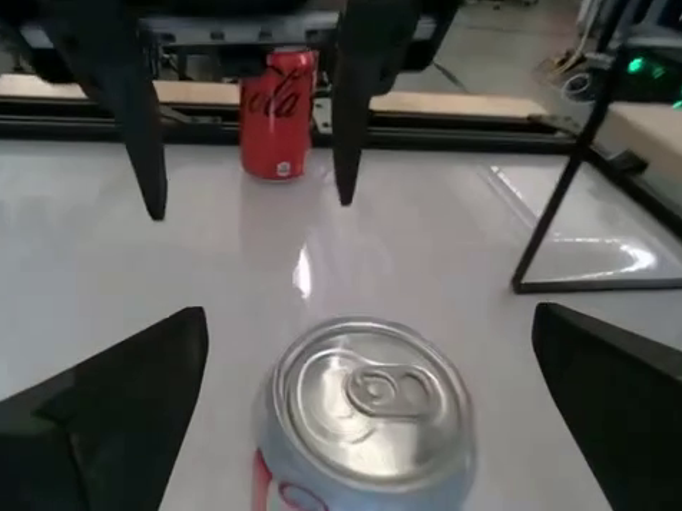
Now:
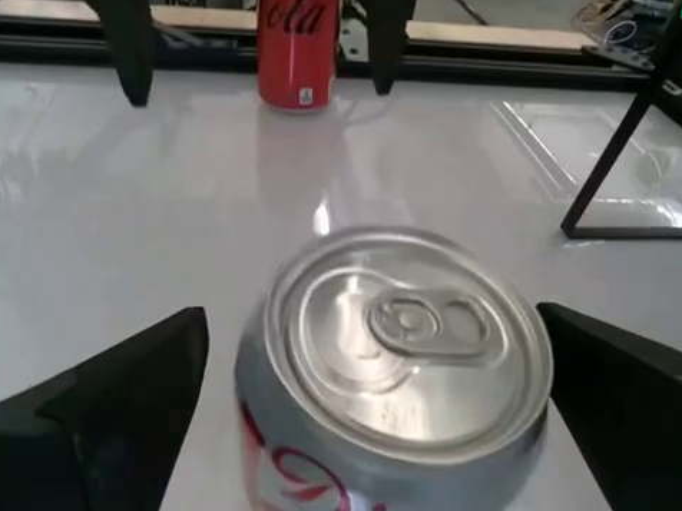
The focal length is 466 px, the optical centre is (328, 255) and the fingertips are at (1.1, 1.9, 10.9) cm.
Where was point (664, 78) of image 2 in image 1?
[589, 145]
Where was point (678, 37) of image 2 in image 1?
[596, 114]
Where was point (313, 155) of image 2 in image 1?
[292, 218]
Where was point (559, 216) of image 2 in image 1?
[511, 271]
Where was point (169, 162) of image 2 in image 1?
[159, 225]
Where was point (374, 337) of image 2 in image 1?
[350, 402]
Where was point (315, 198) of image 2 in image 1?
[295, 257]
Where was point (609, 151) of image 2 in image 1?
[545, 215]
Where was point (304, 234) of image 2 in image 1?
[284, 286]
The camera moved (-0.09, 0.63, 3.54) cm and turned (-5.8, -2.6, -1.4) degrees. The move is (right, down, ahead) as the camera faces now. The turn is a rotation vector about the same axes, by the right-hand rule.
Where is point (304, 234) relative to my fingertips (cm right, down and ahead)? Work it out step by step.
In image 1: (284, 286)
Lens distortion: small
With the camera's turn undone = (284, 286) rotated by (5.8, 2.6, 1.4) degrees = (305, 238)
Disparity in y = 238 − 234 = 4 px, too small to triangulate
Depth by eye ≈ 28.5 cm
Right of the camera = (x − centre x) × depth ÷ focal length = (304 − 328) × 28.5 ÷ 466 = -1.5 cm
Down from the camera = (y − centre y) × depth ÷ focal length = (234 − 255) × 28.5 ÷ 466 = -1.3 cm
From the fingertips = (right, down, depth) − fingertips = (-1.5, -1.3, 28.5) − (1.1, 1.9, 10.9) = (-2.6, -3.2, 17.6) cm
If I closed now, would that point be between the fingertips? no
